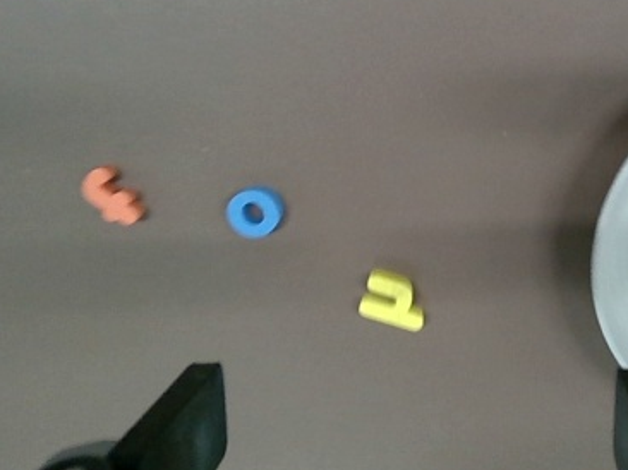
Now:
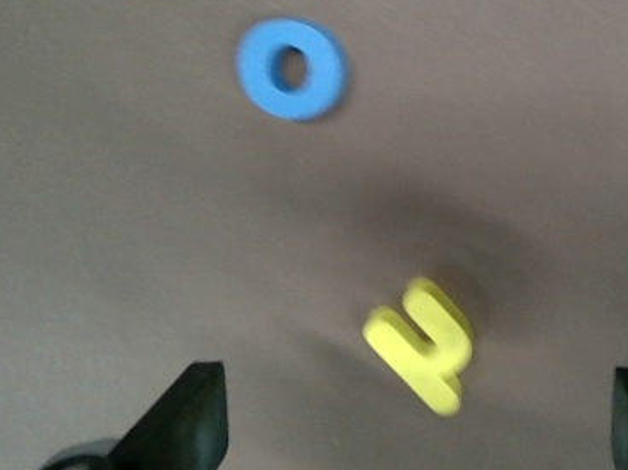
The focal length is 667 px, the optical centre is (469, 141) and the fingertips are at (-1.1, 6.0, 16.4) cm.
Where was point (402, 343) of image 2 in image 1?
[379, 307]
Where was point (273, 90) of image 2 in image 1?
[251, 226]
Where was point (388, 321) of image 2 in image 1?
[366, 300]
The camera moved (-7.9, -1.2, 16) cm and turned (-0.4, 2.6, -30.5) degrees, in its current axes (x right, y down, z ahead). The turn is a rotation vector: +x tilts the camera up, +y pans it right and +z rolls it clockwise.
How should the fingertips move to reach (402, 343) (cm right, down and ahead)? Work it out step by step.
Match in image 1: (379, 307)
Lens distortion: small
With the camera's turn undone = (379, 307) rotated by (0.4, -2.6, 30.5) degrees = (278, 227)
Parallax in x = 278 − 402 = -124 px
Pixels from centre = 278 − 469 = -191 px
Depth = (focal length × move right − pixels from centre × move ahead) / parallax = (667 × (-7.9) − (-191) × 16) / (-124) = (-5269.3 − (-3056)) / (-124) = -2213.3 / (-124) = 17.8 cm
Right of the camera = (x − centre x) × depth / focal length = (402 − 469) × 17.8 / 667 = -1.8 cm
Down from the camera = (y − centre y) × depth / focal length = (343 − 141) × 17.8 / 667 = 5.4 cm
From the fingertips = (right, down, depth) − fingertips = (-1.8, 5.4, 17.8) − (-1.1, 6.0, 16.4) = (-0.7, -0.6, 1.4) cm
Between the fingers? maybe
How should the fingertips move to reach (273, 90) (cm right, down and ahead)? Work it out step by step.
Match in image 1: (251, 226)
Lens distortion: small
With the camera's turn undone = (251, 226) rotated by (0.4, -2.6, 30.5) degrees = (206, 91)
Parallax in x = 206 − 273 = -67 px
Pixels from centre = 206 − 469 = -263 px
Depth = (focal length × move right − pixels from centre × move ahead) / parallax = (667 × (-7.9) − (-263) × 16) / (-67) = (-5269.3 − (-4208)) / (-67) = -1061.3 / (-67) = 15.8 cm
Right of the camera = (x − centre x) × depth / focal length = (273 − 469) × 15.8 / 667 = -4.6 cm
Down from the camera = (y − centre y) × depth / focal length = (90 − 141) × 15.8 / 667 = -1.2 cm
From the fingertips = (right, down, depth) − fingertips = (-4.6, -1.2, 15.8) − (-1.1, 6.0, 16.4) = (-3.5, -7.2, -0.6) cm
Between the fingers? no
